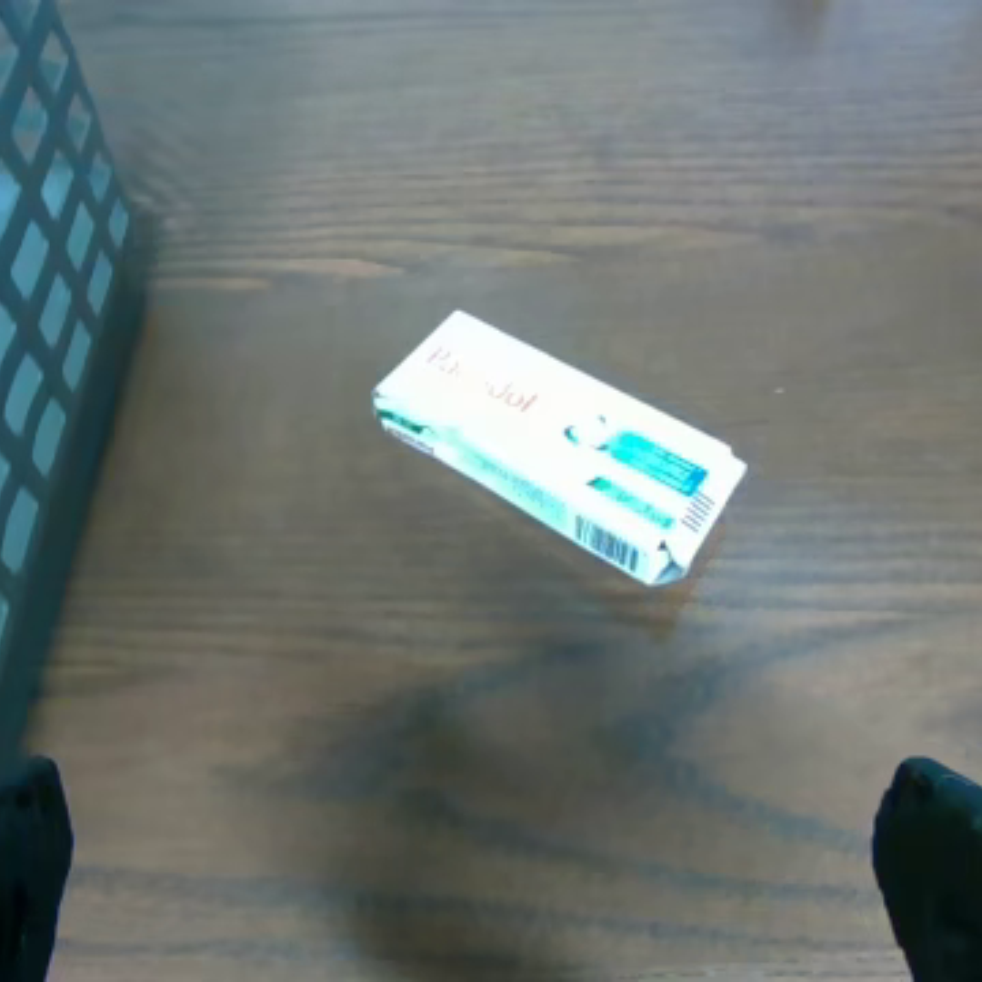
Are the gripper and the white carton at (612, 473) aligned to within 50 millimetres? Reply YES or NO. NO.
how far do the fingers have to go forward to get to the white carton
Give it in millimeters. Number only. 203
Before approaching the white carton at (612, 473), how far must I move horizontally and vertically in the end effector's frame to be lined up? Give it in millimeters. right: 47, down: 54
